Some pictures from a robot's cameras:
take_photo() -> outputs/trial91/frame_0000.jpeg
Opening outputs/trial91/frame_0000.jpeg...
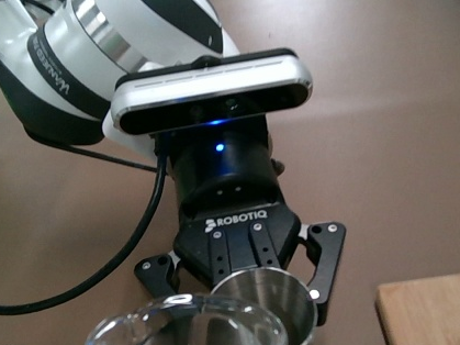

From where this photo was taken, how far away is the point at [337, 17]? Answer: Somewhere near 32.7 inches.
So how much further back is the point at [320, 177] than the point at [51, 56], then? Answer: About 8.2 inches further away.
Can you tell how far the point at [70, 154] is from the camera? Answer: 24.9 inches.
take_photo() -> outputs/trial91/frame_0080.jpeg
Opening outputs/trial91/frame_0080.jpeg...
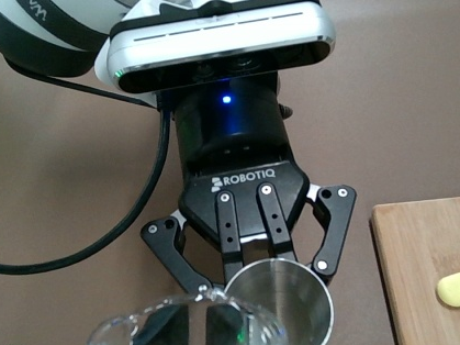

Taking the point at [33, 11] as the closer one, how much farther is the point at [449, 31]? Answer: I'd say 9.4 inches.
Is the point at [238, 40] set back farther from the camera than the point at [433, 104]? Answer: no
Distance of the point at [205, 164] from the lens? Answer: Somewhere near 9.7 inches.
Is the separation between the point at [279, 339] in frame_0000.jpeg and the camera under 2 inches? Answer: no
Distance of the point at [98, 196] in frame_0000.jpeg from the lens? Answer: Maybe 21.2 inches.
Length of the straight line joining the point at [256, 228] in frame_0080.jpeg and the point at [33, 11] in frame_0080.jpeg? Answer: The distance is about 7.1 inches.
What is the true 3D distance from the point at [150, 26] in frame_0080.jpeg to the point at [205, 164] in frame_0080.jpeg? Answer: 3.2 inches or so.
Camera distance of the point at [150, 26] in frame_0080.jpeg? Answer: Around 8.1 inches.
